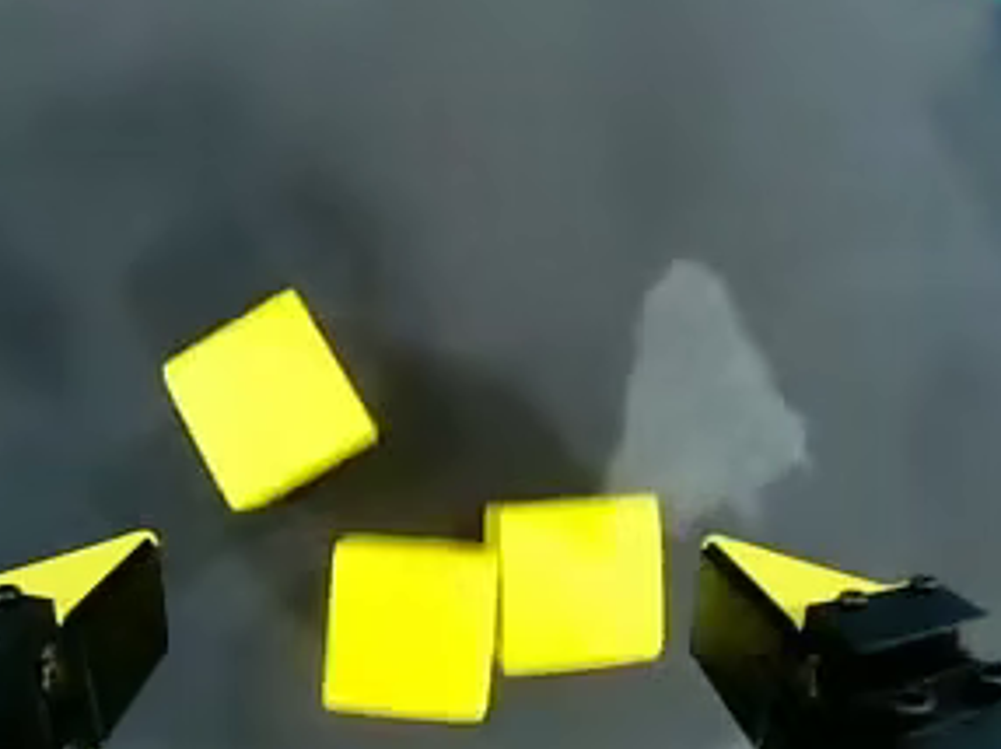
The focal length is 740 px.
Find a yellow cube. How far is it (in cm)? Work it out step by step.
Position in the image: (271, 411)
Endpoints: (222, 326), (309, 478)
Span in pixels = sqrt((309 - 222)^2 + (478 - 326)^2) = 175 px
Physical span: about 3.3 cm
Distance = focal length * physical span / span in pixels = 740 * 3.3 / 175 = 14.0 cm
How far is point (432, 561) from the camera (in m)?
0.13
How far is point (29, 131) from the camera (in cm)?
18.0
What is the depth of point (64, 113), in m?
0.18
